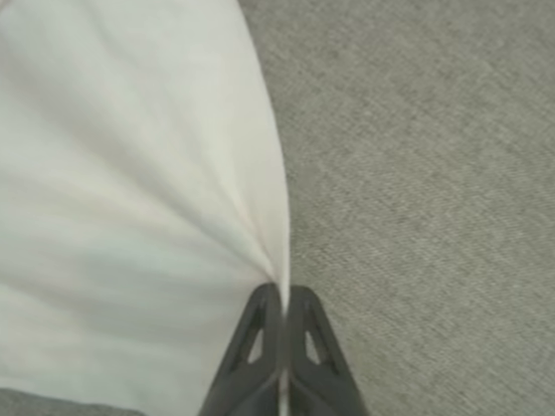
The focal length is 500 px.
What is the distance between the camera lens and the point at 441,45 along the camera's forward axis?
5.88 inches

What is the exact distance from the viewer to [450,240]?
0.139 m

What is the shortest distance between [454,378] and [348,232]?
5.0 cm

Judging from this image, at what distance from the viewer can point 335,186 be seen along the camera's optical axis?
138 mm

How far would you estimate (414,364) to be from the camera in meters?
0.133

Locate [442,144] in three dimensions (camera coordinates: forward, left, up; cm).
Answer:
(14.4, -4.7, 1.8)

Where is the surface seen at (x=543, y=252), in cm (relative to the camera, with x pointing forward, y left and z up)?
(14.2, -7.6, -1.3)

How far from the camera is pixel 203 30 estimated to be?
0.414 ft

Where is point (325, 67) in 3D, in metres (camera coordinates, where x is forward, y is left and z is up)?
(0.143, -0.013, 0.039)

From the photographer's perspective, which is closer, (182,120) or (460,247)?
(182,120)

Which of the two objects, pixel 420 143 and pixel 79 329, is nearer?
pixel 79 329

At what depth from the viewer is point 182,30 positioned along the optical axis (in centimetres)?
12.5

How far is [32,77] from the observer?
0.120 metres

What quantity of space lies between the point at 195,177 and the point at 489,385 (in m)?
0.098

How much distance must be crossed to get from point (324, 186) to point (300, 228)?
0.014 m

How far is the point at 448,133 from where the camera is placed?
145 mm

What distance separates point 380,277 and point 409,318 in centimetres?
1.4

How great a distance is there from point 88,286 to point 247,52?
0.070 meters

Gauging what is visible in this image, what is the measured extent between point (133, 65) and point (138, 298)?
56mm

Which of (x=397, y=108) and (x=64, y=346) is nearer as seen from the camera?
(x=64, y=346)

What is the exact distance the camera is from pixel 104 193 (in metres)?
0.118
